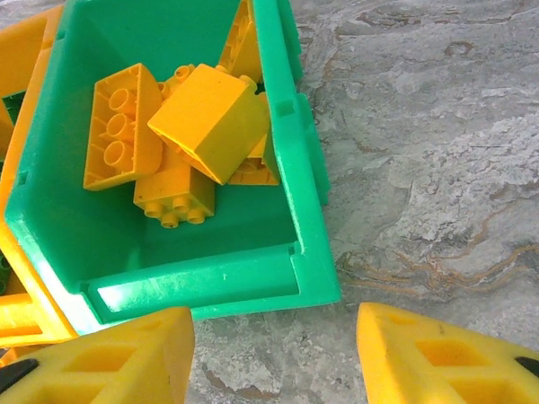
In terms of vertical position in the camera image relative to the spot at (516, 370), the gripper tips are further up.
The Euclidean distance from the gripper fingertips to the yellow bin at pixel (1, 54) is 24.0 cm.
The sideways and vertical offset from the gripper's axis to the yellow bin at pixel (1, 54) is 16.8 cm left and 5.6 cm up.
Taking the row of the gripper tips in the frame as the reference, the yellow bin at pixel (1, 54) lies above it.
